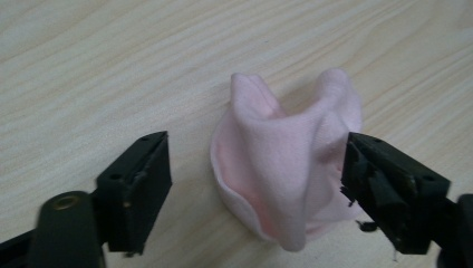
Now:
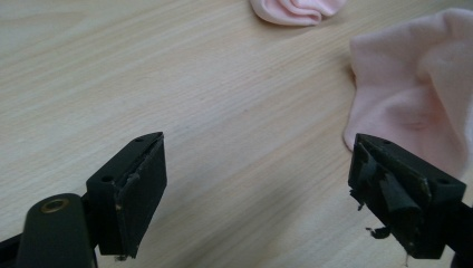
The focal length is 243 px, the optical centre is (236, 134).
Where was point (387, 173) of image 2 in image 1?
on the gripper
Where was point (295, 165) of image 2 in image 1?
out of view
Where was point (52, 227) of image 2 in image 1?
on the gripper
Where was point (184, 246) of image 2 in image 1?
out of view
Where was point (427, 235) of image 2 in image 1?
on the gripper
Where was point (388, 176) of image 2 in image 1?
on the gripper
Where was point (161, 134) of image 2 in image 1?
on the gripper
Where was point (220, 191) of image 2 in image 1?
out of view
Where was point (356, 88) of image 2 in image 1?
out of view
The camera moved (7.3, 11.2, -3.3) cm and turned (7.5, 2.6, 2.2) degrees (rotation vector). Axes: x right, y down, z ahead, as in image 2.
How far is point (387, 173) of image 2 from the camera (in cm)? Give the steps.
Match in image 1: it moves with the camera, so can't triangulate
Estimated depth ≈ 7.3 cm
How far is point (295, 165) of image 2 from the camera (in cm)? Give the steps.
Match in image 1: out of view, so can't triangulate
Estimated depth ≈ 12.9 cm
